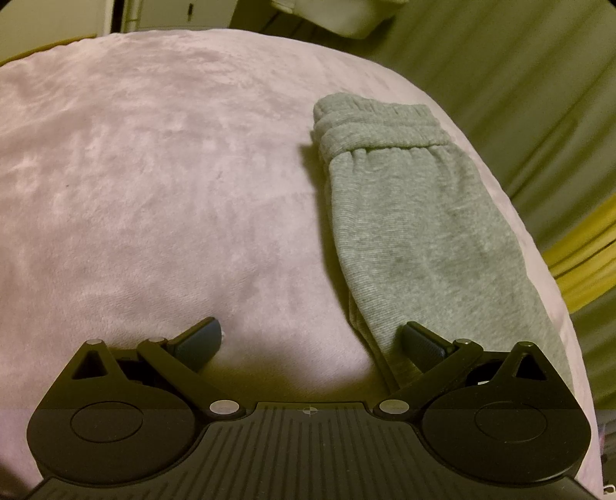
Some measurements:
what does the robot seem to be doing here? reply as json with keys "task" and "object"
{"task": "handling or folding laundry", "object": "grey garment"}
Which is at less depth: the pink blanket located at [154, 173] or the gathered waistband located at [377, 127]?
The pink blanket.
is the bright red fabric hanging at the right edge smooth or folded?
it's yellow, not red, and it's folded
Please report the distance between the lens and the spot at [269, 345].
154 millimeters.
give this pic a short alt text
black gripper over a grey garment on pink plush fabric
